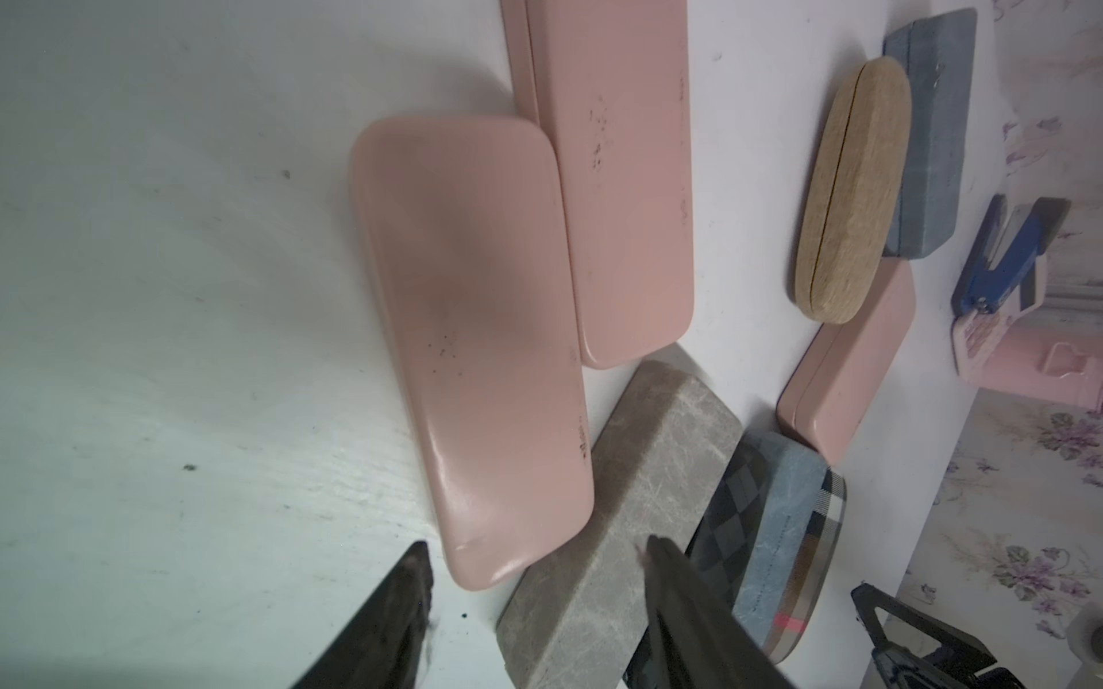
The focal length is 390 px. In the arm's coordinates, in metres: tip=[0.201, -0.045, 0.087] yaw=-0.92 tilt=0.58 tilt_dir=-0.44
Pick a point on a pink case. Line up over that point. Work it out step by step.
Pink case: at (454, 182)
Going straight down, the gripper lands at: (468, 452)
Gap right in the picture ≈ -0.001 m
Gap up in the picture ≈ 0.090 m
Picture right, in the arm's axes = (cos(yaw), sin(yaw)) = (cos(-0.92), sin(-0.92)) = (0.606, -0.796)
Picture up, in the arm's axes = (-sin(yaw), cos(yaw)) = (0.796, 0.606)
Move = gap right × picture right + gap up × picture up = -0.001 × (0.606, -0.796) + 0.090 × (0.796, 0.606) = (0.071, 0.055) m
New position = tip + move = (0.201, -0.045) + (0.071, 0.055) = (0.272, 0.010) m
Length of the move = √(0.071² + 0.055²) = 0.090 m
Lined up before the move (within 0.02 m)? 0.090 ≥ 0.02, so no
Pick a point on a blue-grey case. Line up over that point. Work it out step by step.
Blue-grey case: at (928, 46)
Going straight down, the gripper lands at: (468, 452)
Gap right in the picture ≈ 0.339 m
Gap up in the picture ≈ 0.197 m
Picture right, in the arm's axes = (cos(yaw), sin(yaw)) = (cos(-0.92), sin(-0.92)) = (0.606, -0.796)
Picture up, in the arm's axes = (-sin(yaw), cos(yaw)) = (0.796, 0.606)
Move = gap right × picture right + gap up × picture up = 0.339 × (0.606, -0.796) + 0.197 × (0.796, 0.606) = (0.362, -0.150) m
New position = tip + move = (0.201, -0.045) + (0.362, -0.150) = (0.563, -0.195) m
Length of the move = √(0.362² + (-0.150)²) = 0.392 m
Lined up before the move (within 0.02 m)? 0.392 ≥ 0.02, so no
